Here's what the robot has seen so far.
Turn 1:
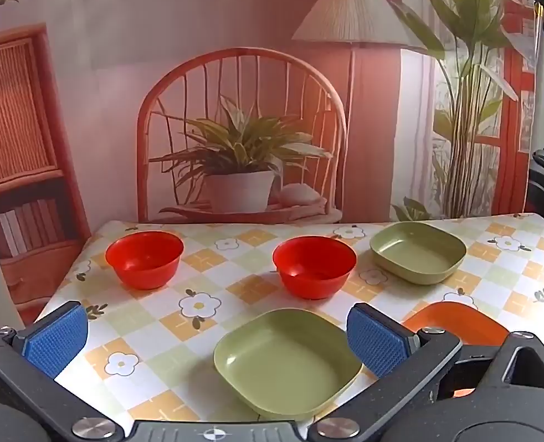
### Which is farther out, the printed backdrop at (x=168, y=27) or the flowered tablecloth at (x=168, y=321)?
printed backdrop

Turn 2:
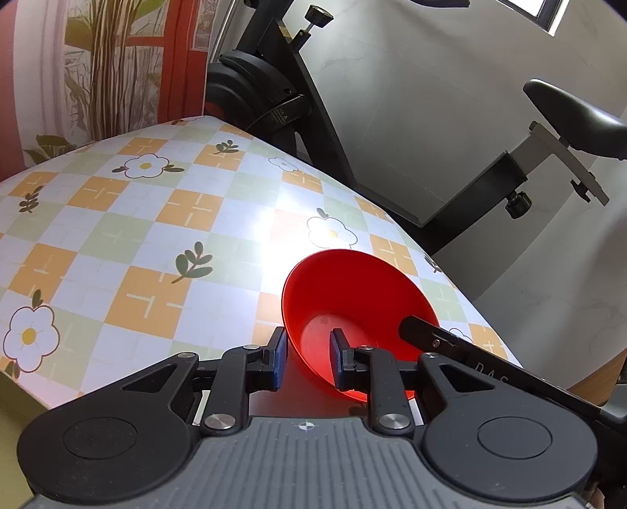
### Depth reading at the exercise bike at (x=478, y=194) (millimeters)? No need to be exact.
474

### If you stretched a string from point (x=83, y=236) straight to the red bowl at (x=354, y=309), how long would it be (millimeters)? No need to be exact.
251

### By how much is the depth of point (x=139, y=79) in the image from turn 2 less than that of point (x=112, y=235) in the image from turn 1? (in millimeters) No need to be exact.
335

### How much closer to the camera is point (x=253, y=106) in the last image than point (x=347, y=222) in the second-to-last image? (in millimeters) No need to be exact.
309

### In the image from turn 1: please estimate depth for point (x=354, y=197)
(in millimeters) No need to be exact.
895

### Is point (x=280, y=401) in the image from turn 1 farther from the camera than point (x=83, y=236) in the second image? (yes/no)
yes

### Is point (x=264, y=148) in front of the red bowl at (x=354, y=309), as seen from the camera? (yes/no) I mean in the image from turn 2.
no

